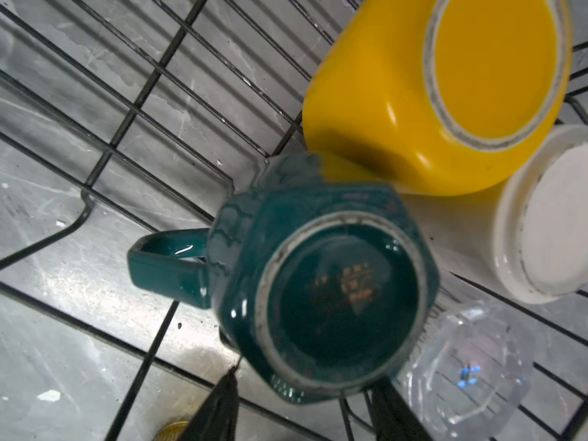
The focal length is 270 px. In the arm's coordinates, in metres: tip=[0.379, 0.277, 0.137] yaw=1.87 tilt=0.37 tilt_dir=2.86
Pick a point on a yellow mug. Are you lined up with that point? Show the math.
Yellow mug: at (419, 125)
Spot straight below the gripper: (266, 276)
Gap right in the image ~ 0.037 m
Gap up in the image ~ 0.082 m
Image right, in the arm's axes = (cos(yaw), sin(yaw)) = (cos(1.87), sin(1.87)) = (-0.295, 0.956)
Image up, in the arm's axes = (-sin(yaw), cos(yaw)) = (-0.956, -0.295)
Move = gap right * image right + gap up * image up = 0.037 * (-0.295, 0.956) + 0.082 * (-0.956, -0.295) = (-0.089, 0.011) m
Target = tip + move = (0.379, 0.277) + (-0.089, 0.011) = (0.290, 0.288) m
Distance to move = sqrt((-0.089)**2 + 0.011**2) = 0.090 m
Lined up (within 0.02 m)? 0.090 >= 0.02, so no
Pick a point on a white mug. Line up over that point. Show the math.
White mug: at (561, 217)
Spot straight below the gripper: (266, 276)
Gap right in the image ~ 0.127 m
Gap up in the image ~ 0.051 m
Image right, in the arm's axes = (cos(yaw), sin(yaw)) = (cos(1.87), sin(1.87)) = (-0.295, 0.956)
Image up, in the arm's axes = (-sin(yaw), cos(yaw)) = (-0.956, -0.295)
Move = gap right * image right + gap up * image up = 0.127 * (-0.295, 0.956) + 0.051 * (-0.956, -0.295) = (-0.086, 0.106) m
Target = tip + move = (0.379, 0.277) + (-0.086, 0.106) = (0.293, 0.383) m
Distance to move = sqrt((-0.086)**2 + 0.106**2) = 0.136 m
Lined up already (within 0.02 m)? 0.136 >= 0.02, so no
